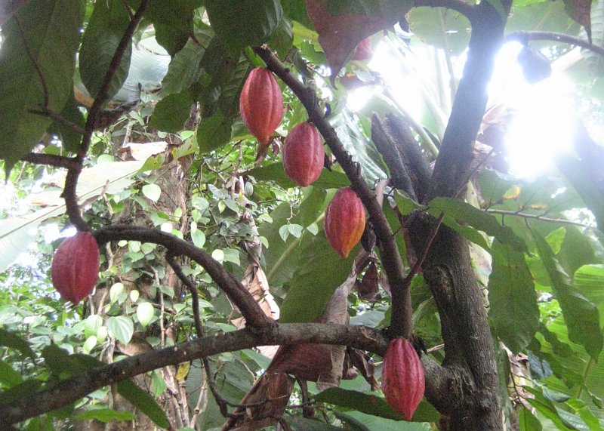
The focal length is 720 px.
Taking depth into account, the ripe cocoa pod at (402,377) and the green leaf at (372,404) are 0.17 m apart.
The ripe cocoa pod at (402,377) is roughly 0.08 m across.
The overall length of the ripe cocoa pod at (402,377) works out to 0.16 m.
